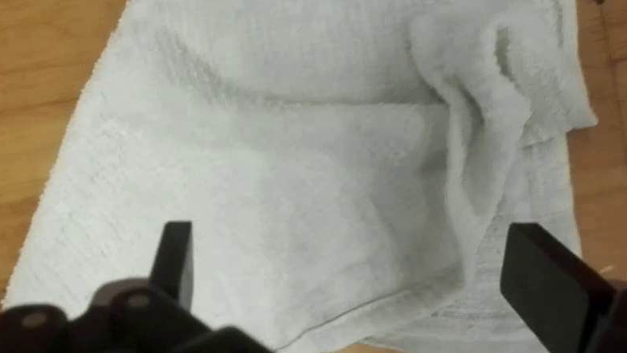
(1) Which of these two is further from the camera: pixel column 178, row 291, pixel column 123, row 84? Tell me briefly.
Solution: Pixel column 123, row 84, by depth.
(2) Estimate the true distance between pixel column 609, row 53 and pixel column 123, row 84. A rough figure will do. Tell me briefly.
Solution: Best guess: 0.21 meters.
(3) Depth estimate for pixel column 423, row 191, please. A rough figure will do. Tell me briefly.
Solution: About 0.27 meters.
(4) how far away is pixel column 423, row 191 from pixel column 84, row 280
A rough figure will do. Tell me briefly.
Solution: My estimate is 0.17 meters.
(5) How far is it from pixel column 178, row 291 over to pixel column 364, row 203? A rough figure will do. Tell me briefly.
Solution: Straight line: 0.16 meters.
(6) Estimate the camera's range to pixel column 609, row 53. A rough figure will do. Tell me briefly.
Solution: 0.26 meters, roughly.
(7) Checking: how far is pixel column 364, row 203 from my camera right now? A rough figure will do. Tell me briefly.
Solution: Close to 0.28 meters.
